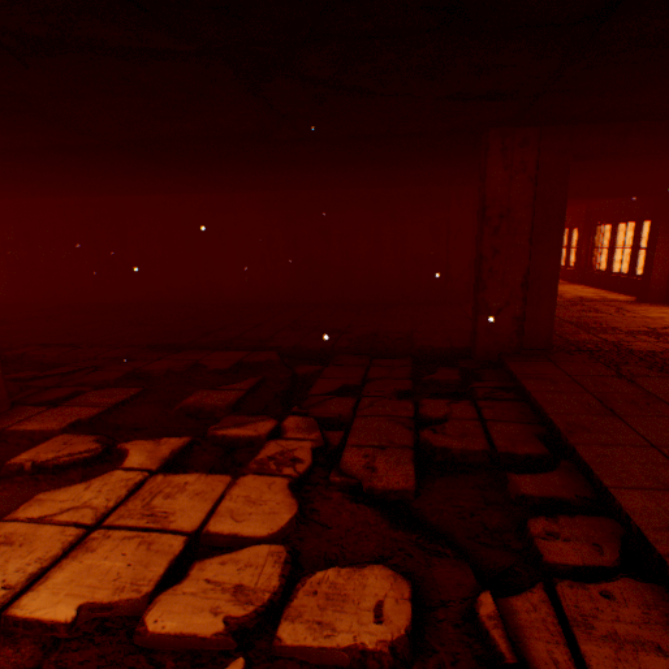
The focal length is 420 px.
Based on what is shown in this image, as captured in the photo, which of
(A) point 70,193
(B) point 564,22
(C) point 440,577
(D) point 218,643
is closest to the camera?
(D) point 218,643

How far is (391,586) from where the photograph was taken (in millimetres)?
1727

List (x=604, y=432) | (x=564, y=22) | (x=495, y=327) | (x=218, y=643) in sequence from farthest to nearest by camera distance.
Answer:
1. (x=495, y=327)
2. (x=604, y=432)
3. (x=564, y=22)
4. (x=218, y=643)

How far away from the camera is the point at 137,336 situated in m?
7.08

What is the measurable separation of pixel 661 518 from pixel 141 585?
2.53 m

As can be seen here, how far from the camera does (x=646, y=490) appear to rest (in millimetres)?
2213

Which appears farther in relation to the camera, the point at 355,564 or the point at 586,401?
the point at 586,401

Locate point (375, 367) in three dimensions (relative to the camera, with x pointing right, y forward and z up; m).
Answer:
(0.53, 5.18, -0.43)

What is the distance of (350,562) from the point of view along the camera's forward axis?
1.89 meters

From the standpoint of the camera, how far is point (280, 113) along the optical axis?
4.34 metres

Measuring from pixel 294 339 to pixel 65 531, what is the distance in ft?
14.7

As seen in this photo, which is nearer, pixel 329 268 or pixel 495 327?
pixel 495 327

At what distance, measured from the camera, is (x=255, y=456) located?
123 inches

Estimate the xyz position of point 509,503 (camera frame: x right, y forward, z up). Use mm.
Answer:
(1070, 2409, -1030)

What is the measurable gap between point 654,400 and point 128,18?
15.4 ft

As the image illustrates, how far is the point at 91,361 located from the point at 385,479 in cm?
468

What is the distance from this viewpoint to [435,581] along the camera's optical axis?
1.82 meters

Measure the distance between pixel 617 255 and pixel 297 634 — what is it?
143 feet

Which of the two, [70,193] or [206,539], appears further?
[70,193]

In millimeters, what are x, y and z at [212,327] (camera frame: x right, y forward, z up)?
(-2164, 7708, 106)

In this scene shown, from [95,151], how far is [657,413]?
720 cm

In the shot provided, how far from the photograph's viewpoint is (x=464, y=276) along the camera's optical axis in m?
9.95

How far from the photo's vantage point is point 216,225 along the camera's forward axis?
10.8m
